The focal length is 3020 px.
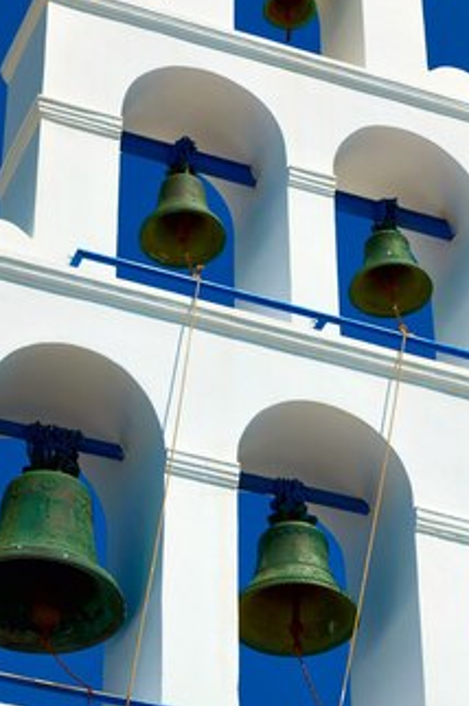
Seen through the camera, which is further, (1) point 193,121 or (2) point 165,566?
(1) point 193,121

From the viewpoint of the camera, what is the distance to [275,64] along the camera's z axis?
53.2 feet

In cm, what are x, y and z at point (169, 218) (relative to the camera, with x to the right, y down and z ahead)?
(-34, -71, 1588)

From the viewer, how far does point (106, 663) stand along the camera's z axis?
14.0 m

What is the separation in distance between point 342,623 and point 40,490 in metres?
1.60

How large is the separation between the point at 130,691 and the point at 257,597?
1179 millimetres

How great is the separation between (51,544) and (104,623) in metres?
0.50

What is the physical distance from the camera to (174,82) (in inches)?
631

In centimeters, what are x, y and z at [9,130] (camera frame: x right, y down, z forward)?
(-120, -119, 1627)

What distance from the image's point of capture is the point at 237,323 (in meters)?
14.5

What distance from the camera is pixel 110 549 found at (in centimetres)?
1444

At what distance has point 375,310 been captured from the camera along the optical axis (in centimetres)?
1617

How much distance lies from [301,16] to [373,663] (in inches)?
183

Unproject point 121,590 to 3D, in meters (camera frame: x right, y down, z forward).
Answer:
(-0.52, 1.10, 13.96)

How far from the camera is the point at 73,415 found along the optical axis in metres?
14.5

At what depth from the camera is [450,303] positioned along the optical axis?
53.5 feet

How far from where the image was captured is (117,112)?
15.6m

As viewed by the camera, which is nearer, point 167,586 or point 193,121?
point 167,586

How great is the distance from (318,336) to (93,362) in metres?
1.16

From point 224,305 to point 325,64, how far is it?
2.11m
